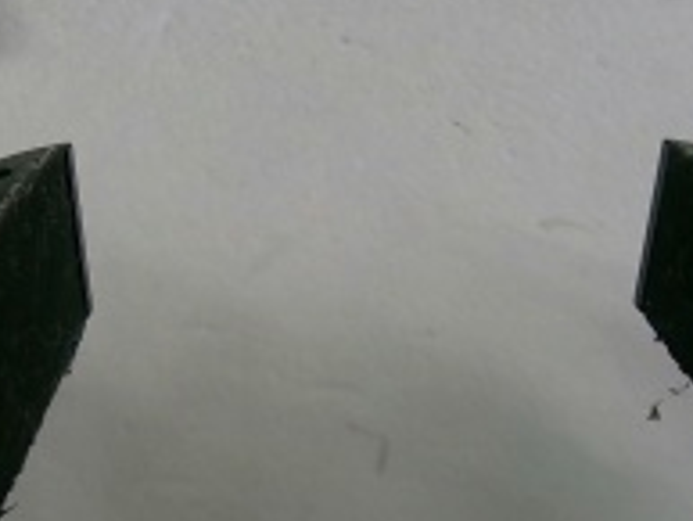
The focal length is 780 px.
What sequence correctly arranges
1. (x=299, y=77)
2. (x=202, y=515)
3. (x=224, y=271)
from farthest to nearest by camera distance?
1. (x=299, y=77)
2. (x=224, y=271)
3. (x=202, y=515)

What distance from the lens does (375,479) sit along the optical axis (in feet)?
0.369

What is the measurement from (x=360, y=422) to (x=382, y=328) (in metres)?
0.016

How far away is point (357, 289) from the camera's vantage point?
129 millimetres

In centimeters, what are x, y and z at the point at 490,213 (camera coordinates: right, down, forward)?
(2.5, -0.8, 13.9)

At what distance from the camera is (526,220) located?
13.9 cm

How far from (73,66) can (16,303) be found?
3.49 inches

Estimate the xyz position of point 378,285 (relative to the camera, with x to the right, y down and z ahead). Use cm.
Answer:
(0.5, 0.4, 13.0)

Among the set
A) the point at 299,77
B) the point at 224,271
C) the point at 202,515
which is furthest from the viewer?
the point at 299,77

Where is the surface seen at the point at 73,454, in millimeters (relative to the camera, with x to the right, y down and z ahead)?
(-39, 28, 110)

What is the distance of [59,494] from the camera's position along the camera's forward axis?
0.107m

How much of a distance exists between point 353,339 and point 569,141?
6.0 cm

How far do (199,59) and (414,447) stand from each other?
0.087 meters

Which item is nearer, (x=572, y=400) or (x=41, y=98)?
(x=572, y=400)

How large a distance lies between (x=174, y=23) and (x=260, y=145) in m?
0.038

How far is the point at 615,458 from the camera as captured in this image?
0.117m

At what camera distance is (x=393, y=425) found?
117 mm

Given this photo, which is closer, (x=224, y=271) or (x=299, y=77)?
(x=224, y=271)

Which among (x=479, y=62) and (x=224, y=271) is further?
(x=479, y=62)

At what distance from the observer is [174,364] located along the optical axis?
0.119 metres

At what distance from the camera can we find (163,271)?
127 millimetres

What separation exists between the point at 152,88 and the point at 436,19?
6.2 centimetres

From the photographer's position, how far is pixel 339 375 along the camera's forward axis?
4.74 inches
